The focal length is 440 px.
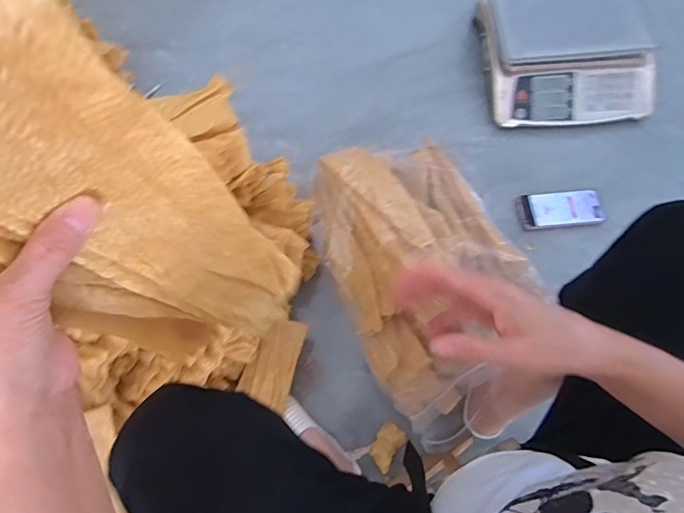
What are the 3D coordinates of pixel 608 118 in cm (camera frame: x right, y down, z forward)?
(55.6, -28.9, 93.4)

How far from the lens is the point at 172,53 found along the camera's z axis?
1.03 meters

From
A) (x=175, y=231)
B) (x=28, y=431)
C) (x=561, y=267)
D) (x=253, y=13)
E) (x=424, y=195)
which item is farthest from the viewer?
(x=253, y=13)

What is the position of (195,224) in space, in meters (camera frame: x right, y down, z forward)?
(-0.090, -0.019, 0.269)

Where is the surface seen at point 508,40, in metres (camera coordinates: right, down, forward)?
(0.345, -0.448, 0.923)

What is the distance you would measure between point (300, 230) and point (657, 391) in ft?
1.79

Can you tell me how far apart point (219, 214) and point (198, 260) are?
3.5 centimetres

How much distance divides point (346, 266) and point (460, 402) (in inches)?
11.71

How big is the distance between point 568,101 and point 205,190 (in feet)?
3.01

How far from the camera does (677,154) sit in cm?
98.5

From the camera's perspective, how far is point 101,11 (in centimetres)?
108.8

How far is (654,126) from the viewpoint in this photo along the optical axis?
39.09 inches

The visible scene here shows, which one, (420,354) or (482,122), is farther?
(482,122)

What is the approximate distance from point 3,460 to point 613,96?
110.8 centimetres

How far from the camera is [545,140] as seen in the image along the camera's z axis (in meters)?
0.96

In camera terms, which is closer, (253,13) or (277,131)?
(277,131)

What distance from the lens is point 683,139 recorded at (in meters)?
0.98

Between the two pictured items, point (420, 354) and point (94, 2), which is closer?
point (420, 354)

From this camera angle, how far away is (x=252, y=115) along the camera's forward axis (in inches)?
38.18

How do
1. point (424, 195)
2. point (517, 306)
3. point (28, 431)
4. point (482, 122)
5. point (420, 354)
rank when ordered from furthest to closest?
point (482, 122) → point (424, 195) → point (420, 354) → point (517, 306) → point (28, 431)

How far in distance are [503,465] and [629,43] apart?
0.91 m

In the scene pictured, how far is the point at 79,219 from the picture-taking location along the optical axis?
0.673 ft

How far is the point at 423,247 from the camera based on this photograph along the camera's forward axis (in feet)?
2.04
